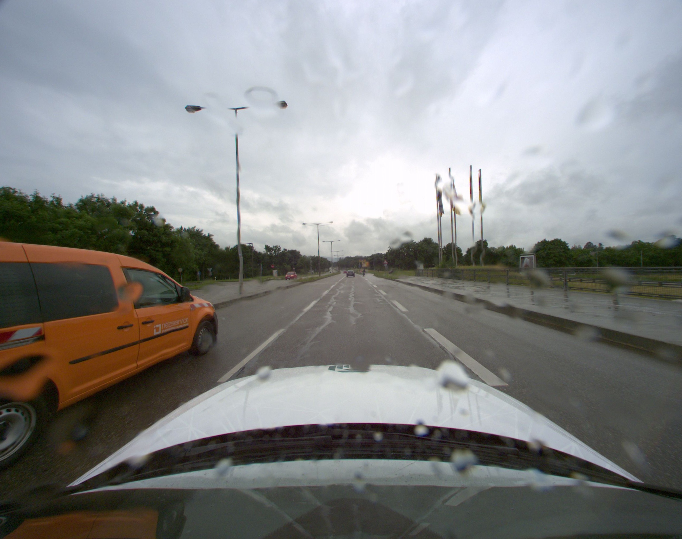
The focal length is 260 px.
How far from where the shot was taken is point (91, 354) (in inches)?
104

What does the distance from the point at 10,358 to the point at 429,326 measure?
22.3 ft

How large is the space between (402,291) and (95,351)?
1543 cm

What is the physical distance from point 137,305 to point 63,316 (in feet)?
3.08

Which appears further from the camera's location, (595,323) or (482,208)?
(482,208)

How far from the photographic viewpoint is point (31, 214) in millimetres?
17613

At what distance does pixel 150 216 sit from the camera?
29.3 meters

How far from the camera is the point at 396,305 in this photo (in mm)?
10521

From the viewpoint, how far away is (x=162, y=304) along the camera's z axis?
141 inches

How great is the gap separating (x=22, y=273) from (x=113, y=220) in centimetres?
2680

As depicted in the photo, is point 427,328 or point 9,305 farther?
point 427,328

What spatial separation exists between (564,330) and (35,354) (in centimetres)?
880

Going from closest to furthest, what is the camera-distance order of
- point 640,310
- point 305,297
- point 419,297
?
point 640,310 → point 419,297 → point 305,297

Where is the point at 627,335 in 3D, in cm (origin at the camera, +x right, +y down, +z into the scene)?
(536, 126, 486)

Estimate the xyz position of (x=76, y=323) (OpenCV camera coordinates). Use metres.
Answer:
(-2.63, 0.53, 2.49)

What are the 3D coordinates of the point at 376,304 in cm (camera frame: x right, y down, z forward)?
(134, 153, 1096)

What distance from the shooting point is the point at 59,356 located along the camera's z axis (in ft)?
7.66

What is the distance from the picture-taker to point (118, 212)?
23.8 metres

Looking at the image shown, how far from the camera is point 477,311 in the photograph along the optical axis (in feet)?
28.3

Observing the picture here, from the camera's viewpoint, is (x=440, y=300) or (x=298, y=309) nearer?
(x=298, y=309)

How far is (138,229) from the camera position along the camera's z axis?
25610 millimetres

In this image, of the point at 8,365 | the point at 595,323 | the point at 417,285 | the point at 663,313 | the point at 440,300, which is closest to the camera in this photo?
the point at 8,365

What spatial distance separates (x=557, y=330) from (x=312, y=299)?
957 centimetres
